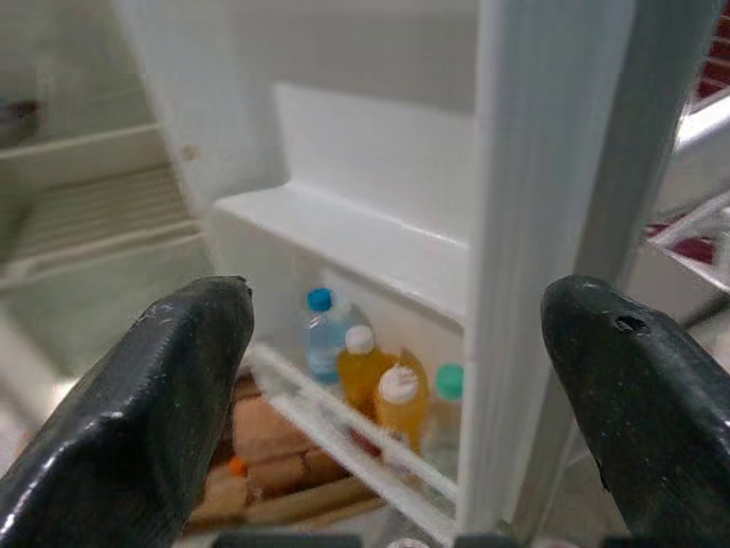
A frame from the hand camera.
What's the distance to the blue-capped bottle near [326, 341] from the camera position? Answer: Roughly 21 inches
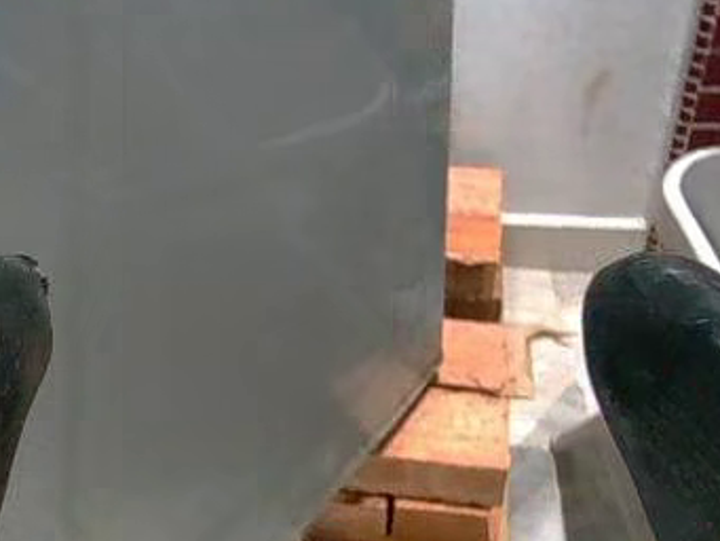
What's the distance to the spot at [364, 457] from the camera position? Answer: Roughly 31 inches
